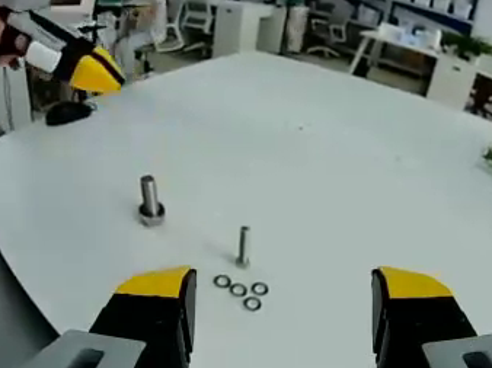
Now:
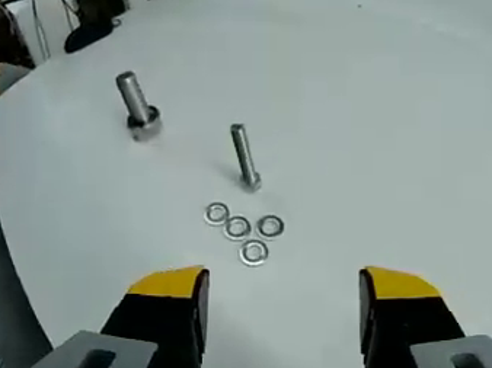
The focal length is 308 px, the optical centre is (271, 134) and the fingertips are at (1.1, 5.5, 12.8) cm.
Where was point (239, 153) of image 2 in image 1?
[241, 245]
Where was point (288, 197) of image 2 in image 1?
[275, 271]
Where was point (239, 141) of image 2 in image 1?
[244, 238]
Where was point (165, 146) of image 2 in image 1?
[169, 232]
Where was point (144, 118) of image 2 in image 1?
[154, 212]
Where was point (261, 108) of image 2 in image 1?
[243, 202]
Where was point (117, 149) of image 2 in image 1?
[128, 232]
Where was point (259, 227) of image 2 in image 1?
[254, 291]
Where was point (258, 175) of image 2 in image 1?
[247, 258]
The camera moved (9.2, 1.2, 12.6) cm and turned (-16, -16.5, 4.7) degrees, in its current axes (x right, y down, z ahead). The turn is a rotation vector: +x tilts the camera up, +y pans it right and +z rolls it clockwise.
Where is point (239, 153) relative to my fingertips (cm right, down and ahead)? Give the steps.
Match in image 1: (241, 245)
Lens distortion: small
Without the rotation = (241, 245) rotated by (16, 16.5, -4.7) degrees = (336, 154)
Parallax in x = 336 − 239 = 97 px
Pixels from centre = 336 − 271 = 65 px
Depth = (focal length × move right − pixels from centre × move ahead) / parallax = (308 × 9.2 − 65 × 12.6) / 97 = (2833.6 − 819) / 97 = 2014.6 / 97 = 20.8 cm
Right of the camera = (x − centre x) × depth / focal length = (239 − 271) × 20.8 / 308 = -2.2 cm
Down from the camera = (y − centre y) × depth / focal length = (153 − 134) × 20.8 / 308 = 1.3 cm
From the fingertips = (right, down, depth) − fingertips = (-2.2, 1.3, 20.8) − (1.1, 5.5, 12.8) = (-3.3, -4.2, 8.0) cm
If I closed now, would that point be between the fingertips? no
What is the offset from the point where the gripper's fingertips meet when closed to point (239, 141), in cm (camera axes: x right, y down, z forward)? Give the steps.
Match in image 1: (244, 238)
Lens distortion: small
Without the rotation = (244, 238) rotated by (16, 16.5, -4.7) degrees = (338, 147)
Parallax in x = 338 − 239 = 99 px
Pixels from centre = 338 − 271 = 67 px
Depth = (focal length × move right − pixels from centre × move ahead) / parallax = (308 × 9.2 − 67 × 12.6) / 99 = (2833.6 − 844.2) / 99 = 1989.4 / 99 = 20.1 cm
Right of the camera = (x − centre x) × depth / focal length = (239 − 271) × 20.1 / 308 = -2.1 cm
Down from the camera = (y − centre y) × depth / focal length = (141 − 134) × 20.1 / 308 = 0.5 cm
From the fingertips = (right, down, depth) − fingertips = (-2.1, 0.5, 20.1) − (1.1, 5.5, 12.8) = (-3.2, -5.0, 7.3) cm
If I closed now, would that point be between the fingertips? no
